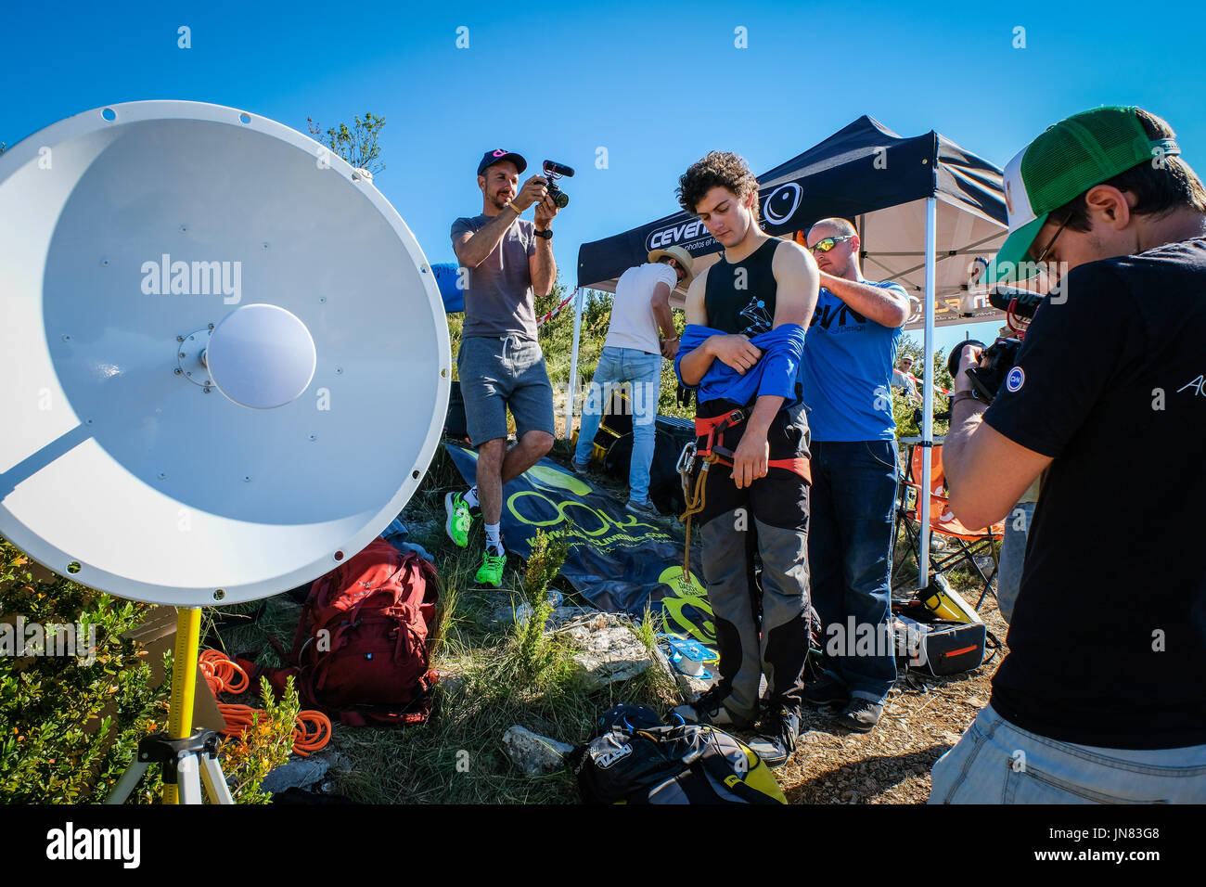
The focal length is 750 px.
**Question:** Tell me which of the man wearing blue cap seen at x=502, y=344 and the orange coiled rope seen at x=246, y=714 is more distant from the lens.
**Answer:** the man wearing blue cap

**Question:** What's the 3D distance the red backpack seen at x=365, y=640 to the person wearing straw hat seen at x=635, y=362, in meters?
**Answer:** 2.650 meters

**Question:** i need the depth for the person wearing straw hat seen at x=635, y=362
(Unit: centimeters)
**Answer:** 453.0 centimeters

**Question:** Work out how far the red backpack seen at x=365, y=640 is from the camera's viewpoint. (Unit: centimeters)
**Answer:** 230.1 centimeters

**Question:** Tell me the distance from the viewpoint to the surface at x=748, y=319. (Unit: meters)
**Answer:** 2.355 meters

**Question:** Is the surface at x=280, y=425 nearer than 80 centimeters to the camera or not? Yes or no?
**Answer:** no

